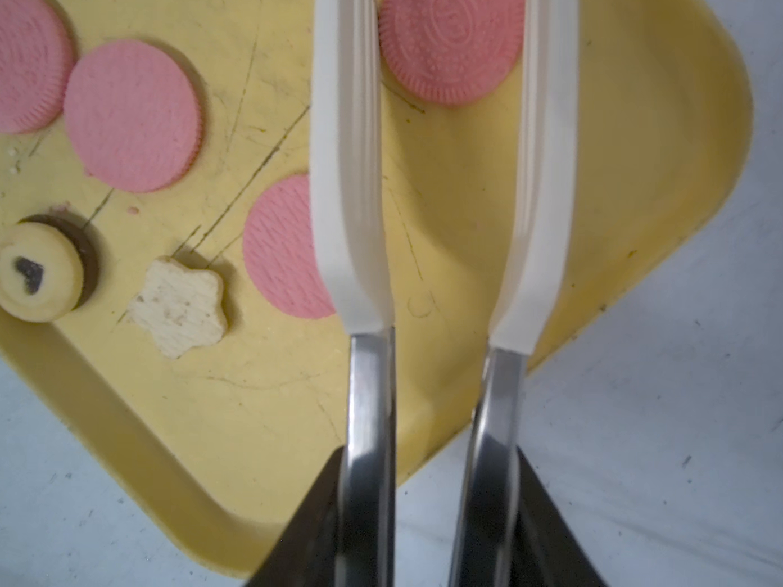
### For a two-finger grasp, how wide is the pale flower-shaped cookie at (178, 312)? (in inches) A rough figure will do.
1 inch

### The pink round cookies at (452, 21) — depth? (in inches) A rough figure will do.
4 inches

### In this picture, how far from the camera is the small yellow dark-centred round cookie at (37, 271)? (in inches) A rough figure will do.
5 inches

